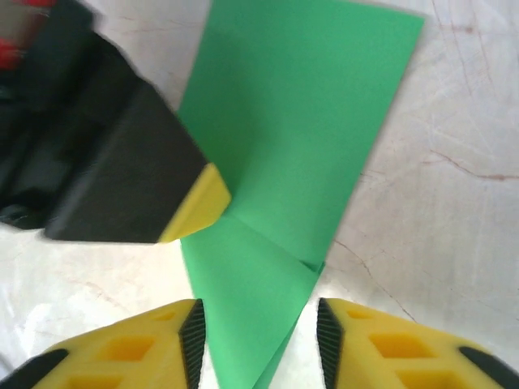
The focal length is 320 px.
Q1. How far is the green paper near (x=300, y=121) displaced vertically from the end effector's aim, in the end effector frame?
A1. Up by 0.040 m.

Q2. Camera view: the green paper near (x=300, y=121) left or right of the gripper?
A2. Right.

Q3. What forward advance puts the fingertips level with the green paper near (x=300, y=121)?
A3. 0.070 m.

